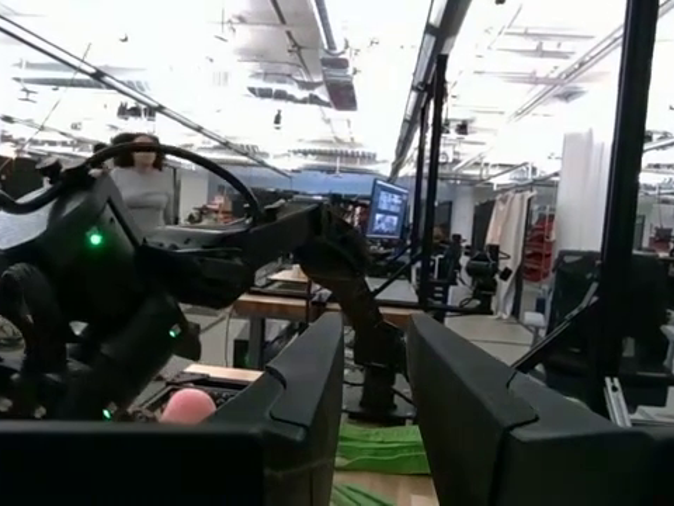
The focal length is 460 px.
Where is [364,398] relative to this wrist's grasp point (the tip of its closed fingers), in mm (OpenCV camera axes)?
(35, 227, 660)

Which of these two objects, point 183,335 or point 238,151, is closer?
point 183,335

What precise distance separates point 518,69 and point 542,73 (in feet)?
0.892

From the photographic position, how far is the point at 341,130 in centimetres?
535.2

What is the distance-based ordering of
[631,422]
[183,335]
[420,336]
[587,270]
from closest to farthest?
[420,336], [183,335], [631,422], [587,270]

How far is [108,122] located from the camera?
17.177ft

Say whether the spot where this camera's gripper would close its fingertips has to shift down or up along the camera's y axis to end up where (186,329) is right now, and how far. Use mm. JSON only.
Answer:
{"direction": "down", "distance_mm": 30}

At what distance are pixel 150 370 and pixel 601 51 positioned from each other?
4.836 m

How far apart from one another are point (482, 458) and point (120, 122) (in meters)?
5.992

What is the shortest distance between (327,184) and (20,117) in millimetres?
3453

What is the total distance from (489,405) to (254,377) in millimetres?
884

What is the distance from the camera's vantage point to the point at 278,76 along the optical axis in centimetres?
501.0

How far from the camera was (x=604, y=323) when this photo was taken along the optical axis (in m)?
0.714

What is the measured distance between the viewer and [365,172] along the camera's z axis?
5514mm

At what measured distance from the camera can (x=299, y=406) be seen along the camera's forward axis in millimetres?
63

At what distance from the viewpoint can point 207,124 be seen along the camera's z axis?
5.321 m

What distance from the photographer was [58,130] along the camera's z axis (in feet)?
16.764

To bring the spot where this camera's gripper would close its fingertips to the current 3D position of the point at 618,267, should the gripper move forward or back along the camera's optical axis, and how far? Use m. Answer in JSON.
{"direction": "forward", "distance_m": 0.598}

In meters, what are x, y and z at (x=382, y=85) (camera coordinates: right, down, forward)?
(0.483, -1.777, 4.819)

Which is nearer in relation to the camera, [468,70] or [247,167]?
[468,70]

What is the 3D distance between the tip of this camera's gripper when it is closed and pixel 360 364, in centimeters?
67.5

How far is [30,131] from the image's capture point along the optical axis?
5035 mm

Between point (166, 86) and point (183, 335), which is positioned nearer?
point (183, 335)

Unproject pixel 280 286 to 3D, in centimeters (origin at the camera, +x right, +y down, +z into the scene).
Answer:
(-26.0, 15.1, 208.9)

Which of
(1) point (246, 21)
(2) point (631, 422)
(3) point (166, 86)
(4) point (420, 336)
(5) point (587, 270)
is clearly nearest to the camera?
(4) point (420, 336)

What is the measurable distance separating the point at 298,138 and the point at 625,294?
16.315ft

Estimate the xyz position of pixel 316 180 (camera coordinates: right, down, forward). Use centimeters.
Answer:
(-24.7, -87.8, 554.3)
